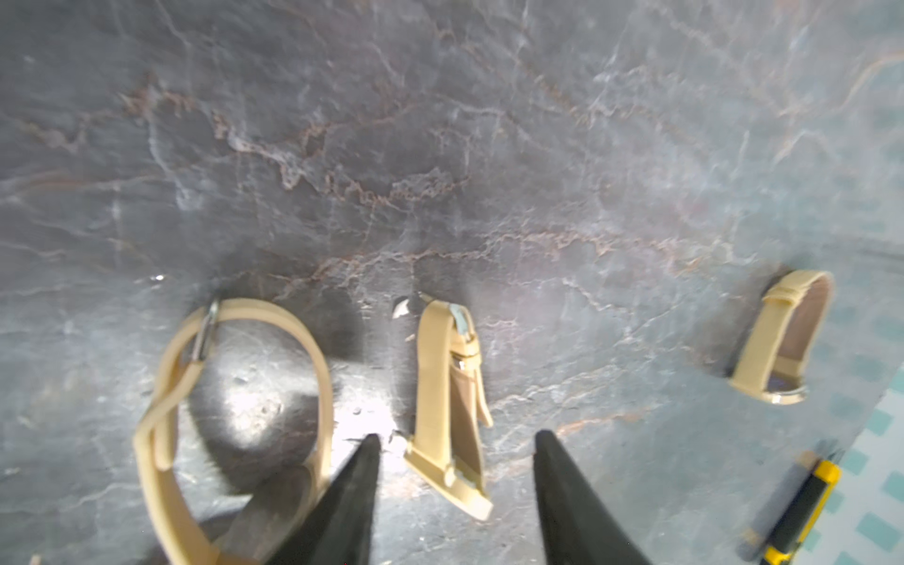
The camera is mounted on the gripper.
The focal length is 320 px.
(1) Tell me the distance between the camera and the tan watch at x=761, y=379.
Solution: approximately 19.7 centimeters
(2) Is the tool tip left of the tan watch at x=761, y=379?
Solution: yes
